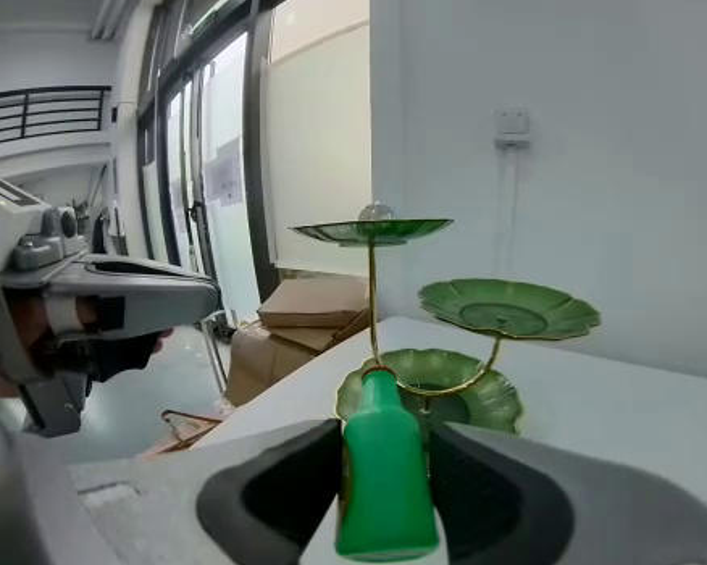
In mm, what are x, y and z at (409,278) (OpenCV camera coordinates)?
(160, -13, 687)

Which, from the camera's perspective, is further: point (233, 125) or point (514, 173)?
point (233, 125)

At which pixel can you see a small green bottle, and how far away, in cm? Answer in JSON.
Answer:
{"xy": [384, 470], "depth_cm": 7.6}

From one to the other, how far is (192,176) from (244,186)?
73.4cm

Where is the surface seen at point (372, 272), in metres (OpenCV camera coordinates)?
(0.021, -0.012, 0.275)

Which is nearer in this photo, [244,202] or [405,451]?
[405,451]

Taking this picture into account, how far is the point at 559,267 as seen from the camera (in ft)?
1.53

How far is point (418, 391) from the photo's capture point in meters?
0.30

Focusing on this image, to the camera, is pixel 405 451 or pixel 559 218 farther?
pixel 559 218

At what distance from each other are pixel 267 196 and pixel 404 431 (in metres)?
1.52

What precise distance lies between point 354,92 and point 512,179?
33.23 inches

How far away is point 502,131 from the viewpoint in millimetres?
457

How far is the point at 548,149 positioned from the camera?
0.43 metres

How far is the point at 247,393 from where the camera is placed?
68.4 centimetres

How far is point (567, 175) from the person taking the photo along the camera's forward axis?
0.41 m

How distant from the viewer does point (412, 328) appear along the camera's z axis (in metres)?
0.60

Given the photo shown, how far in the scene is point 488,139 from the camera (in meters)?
0.49

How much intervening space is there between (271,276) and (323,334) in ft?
3.33
